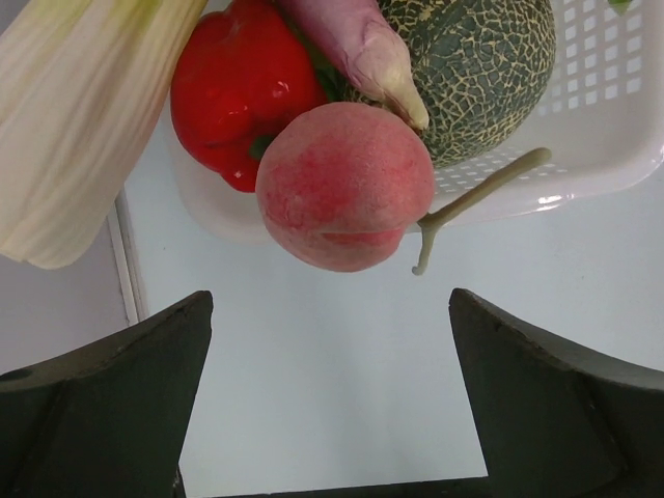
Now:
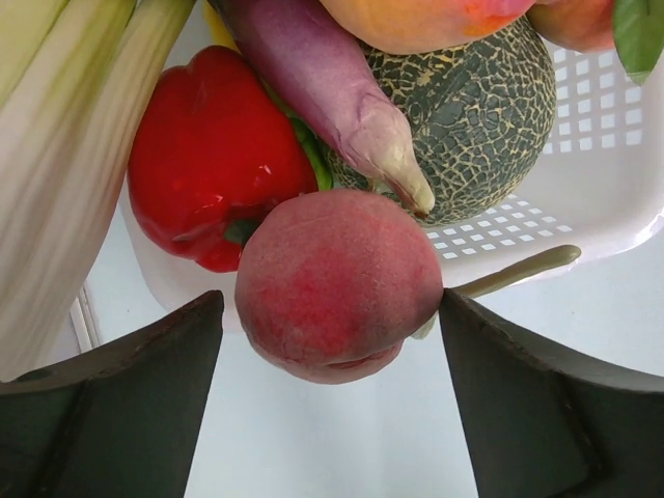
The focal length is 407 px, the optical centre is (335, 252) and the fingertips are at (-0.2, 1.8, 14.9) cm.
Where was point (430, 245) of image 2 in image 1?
[424, 151]
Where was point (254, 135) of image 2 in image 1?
[276, 57]
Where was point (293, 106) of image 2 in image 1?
[310, 35]
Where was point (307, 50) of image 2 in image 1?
out of view
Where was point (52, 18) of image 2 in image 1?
out of view
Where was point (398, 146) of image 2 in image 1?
[397, 67]
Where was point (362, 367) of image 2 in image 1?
[355, 247]
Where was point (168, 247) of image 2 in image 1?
[200, 155]
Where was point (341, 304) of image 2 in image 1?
[336, 178]
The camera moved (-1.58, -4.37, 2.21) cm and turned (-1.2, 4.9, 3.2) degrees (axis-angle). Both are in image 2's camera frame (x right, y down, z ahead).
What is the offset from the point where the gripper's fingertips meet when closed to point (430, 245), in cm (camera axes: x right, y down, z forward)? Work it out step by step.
Same point in image 1: (424, 151)
Lens distortion: small
With the camera's turn undone = (424, 151) rotated by (1.2, -4.9, -3.2) degrees = (383, 140)
Parallax in y = 140 - 245 = -105 px
Pixels from centre = 140 - 252 = -112 px
Depth = (focal length * move down - pixels from centre * move ahead) / parallax = (407 * (-4.37) - (-112) * 2.21) / (-105) = (-1778.59 - (-247.52)) / (-105) = -1531.07 / (-105) = 14.6 cm
Right of the camera = (x - centre x) * depth / focal length = (430 - 335) * 14.6 / 407 = 3.4 cm
Down from the camera = (y - centre y) * depth / focal length = (245 - 252) * 14.6 / 407 = -0.3 cm
From the fingertips = (right, down, depth) - fingertips = (3.4, -0.3, 14.6) - (-0.2, 1.8, 14.9) = (3.6, -2.1, -0.3) cm
Between the fingers? maybe
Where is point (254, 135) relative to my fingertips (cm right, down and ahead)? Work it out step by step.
Same point in image 1: (276, 57)
Lens distortion: small
With the camera's turn undone = (276, 57) rotated by (1.2, -4.9, -3.2) degrees = (228, 48)
Parallax in y = 48 - 135 = -87 px
Pixels from centre = 48 - 252 = -204 px
Depth = (focal length * move down - pixels from centre * move ahead) / parallax = (407 * (-4.37) - (-204) * 2.21) / (-87) = (-1778.59 - (-450.84)) / (-87) = -1327.75 / (-87) = 15.3 cm
Right of the camera = (x - centre x) * depth / focal length = (254 - 335) * 15.3 / 407 = -3.0 cm
Down from the camera = (y - centre y) * depth / focal length = (135 - 252) * 15.3 / 407 = -4.4 cm
From the fingertips = (right, down, depth) - fingertips = (-3.0, -4.4, 15.3) - (-0.2, 1.8, 14.9) = (-2.8, -6.2, 0.4) cm
Between the fingers? no
